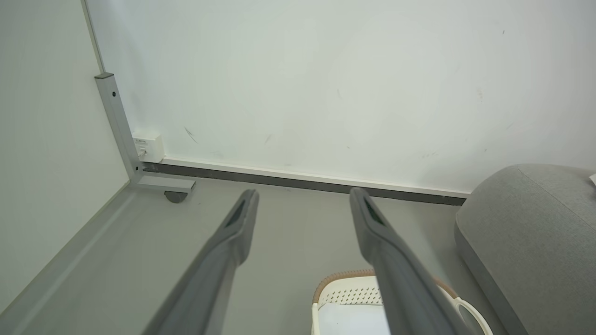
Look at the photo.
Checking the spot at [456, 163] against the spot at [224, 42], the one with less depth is the spot at [224, 42].
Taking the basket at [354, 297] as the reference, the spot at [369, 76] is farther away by 173 mm.
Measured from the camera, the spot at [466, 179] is 868 mm away.
